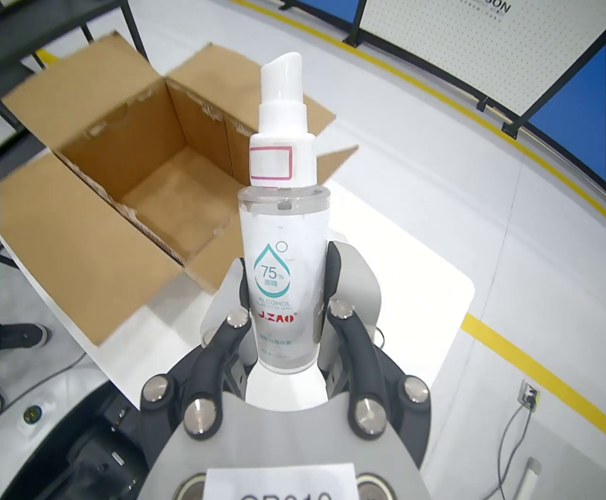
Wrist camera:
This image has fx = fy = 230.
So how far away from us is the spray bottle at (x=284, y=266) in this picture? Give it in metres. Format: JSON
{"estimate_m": 0.09}
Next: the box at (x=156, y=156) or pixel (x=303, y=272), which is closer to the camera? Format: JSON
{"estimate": "pixel (x=303, y=272)"}
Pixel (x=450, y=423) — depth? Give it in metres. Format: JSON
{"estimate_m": 0.85}
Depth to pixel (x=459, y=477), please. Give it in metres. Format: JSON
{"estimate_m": 0.79}
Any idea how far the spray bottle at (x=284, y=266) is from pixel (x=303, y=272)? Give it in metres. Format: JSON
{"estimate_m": 0.01}
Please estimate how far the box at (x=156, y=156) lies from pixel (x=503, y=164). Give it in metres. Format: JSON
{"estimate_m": 2.07}
